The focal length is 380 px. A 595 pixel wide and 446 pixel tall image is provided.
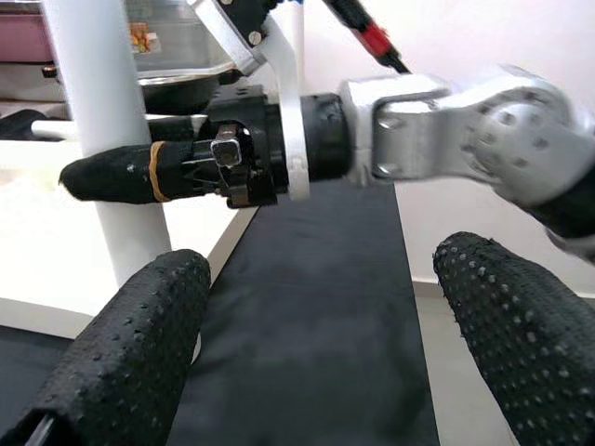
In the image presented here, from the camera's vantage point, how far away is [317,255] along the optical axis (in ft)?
1.267

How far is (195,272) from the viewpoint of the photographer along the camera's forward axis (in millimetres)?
90

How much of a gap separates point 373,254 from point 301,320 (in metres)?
0.124

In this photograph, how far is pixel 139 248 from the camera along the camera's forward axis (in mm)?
208

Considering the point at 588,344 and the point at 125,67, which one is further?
the point at 125,67

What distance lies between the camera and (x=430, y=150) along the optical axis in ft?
0.600

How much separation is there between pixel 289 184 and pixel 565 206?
5.52 inches

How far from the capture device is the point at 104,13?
6.53 inches

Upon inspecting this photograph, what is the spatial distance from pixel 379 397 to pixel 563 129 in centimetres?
19.2

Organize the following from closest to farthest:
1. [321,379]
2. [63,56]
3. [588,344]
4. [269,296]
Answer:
[588,344]
[63,56]
[321,379]
[269,296]

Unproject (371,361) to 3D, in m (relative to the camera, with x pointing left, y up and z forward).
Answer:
(-0.054, -0.100, 0.276)

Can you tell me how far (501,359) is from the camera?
73 millimetres

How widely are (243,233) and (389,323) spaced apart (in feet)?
0.607

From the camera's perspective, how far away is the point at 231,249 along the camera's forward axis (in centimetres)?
37.8

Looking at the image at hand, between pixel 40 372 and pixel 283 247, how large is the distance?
0.743ft

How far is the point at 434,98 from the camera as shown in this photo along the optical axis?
17.9 cm

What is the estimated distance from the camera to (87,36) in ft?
0.546

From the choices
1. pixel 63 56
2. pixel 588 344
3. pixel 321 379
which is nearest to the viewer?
pixel 588 344

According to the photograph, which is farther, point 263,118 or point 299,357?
point 299,357

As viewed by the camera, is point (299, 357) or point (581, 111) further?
point (299, 357)

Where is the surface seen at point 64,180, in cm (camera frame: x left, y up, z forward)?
(11.6, 2.2, 18.6)

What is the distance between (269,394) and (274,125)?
0.175 metres

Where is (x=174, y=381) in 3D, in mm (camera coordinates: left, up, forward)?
(24, -30, 73)
